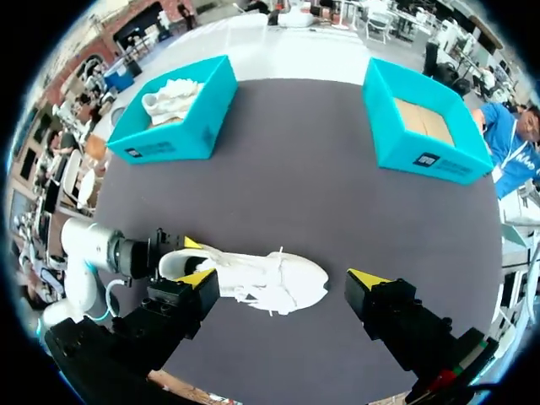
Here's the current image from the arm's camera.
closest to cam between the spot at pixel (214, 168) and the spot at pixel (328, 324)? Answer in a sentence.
The spot at pixel (328, 324) is nearer.
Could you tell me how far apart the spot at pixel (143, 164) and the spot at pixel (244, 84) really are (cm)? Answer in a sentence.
The distance is about 43.1cm.
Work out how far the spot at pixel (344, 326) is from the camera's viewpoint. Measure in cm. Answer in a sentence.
It's 28.3cm away.
